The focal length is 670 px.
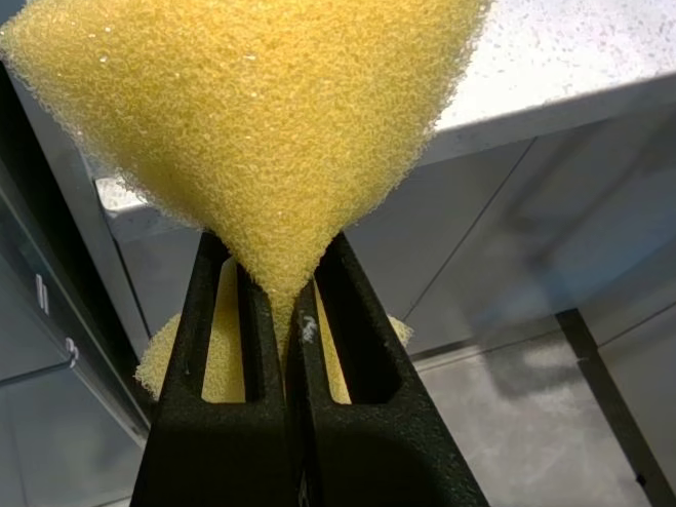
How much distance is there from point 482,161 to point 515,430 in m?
0.852

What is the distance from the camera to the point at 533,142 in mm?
490

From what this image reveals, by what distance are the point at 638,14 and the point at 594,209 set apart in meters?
0.250

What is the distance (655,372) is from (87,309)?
902 mm

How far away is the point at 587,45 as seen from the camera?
0.457 m

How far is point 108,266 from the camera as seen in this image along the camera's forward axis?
0.420 m

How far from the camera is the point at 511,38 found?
452mm

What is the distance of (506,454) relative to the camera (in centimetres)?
120.8

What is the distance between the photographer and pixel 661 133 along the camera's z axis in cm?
56.8

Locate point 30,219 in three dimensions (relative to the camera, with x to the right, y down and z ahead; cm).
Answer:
(-15.7, -1.7, 32.0)

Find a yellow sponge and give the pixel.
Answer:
(265, 73)

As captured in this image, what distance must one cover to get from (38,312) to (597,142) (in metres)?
0.417

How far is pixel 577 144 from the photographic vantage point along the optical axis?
0.522 m

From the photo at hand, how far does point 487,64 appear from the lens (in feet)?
1.444

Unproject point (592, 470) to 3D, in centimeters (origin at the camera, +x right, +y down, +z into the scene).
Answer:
(41.4, 36.1, 121.7)
